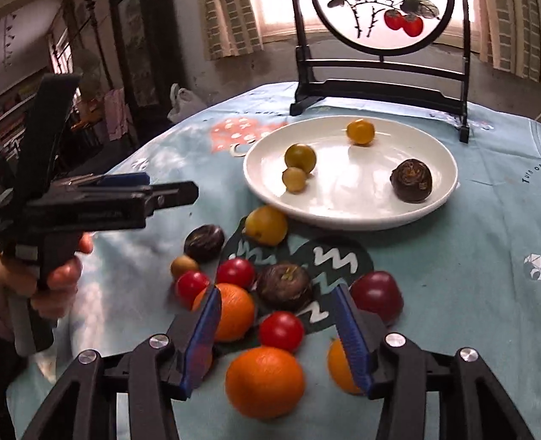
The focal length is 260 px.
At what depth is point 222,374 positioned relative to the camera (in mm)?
156

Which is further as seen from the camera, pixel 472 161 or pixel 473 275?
pixel 472 161

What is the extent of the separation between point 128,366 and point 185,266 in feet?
0.50

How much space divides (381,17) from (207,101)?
1380 mm

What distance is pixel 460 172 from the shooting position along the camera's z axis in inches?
11.11

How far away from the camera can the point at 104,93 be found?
1.76 meters

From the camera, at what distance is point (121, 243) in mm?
288

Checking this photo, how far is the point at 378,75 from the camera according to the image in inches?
36.46

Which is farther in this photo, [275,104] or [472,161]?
[275,104]

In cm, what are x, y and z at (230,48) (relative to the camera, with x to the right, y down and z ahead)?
(-19.3, -80.0, 102.4)

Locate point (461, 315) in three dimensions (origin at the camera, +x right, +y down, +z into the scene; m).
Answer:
(0.144, 0.071, 0.148)

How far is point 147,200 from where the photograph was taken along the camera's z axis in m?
0.14

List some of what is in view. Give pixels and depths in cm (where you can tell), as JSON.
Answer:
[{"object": "yellow fruit", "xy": [266, 225], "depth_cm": 23.2}, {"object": "purple plum", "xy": [377, 295], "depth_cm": 15.1}, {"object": "white plate", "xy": [324, 211]}]

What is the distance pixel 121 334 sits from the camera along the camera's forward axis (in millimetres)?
191

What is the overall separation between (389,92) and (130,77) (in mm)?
1823

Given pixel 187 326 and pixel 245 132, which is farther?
pixel 245 132

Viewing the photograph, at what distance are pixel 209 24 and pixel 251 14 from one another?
198 millimetres

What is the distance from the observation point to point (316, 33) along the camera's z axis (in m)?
0.95
